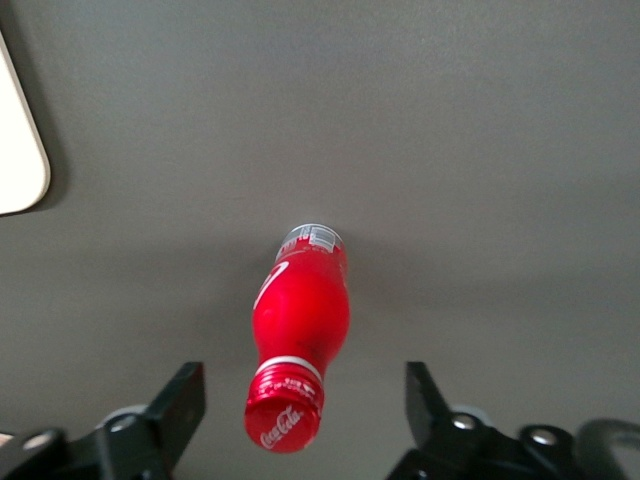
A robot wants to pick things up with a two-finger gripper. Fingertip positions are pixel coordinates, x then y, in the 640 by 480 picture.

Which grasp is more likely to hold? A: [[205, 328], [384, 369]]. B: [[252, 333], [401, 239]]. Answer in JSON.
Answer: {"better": "A", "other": "finger_hits_object"}

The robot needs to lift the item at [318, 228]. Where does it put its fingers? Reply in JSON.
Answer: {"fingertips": [[231, 342], [357, 355]]}

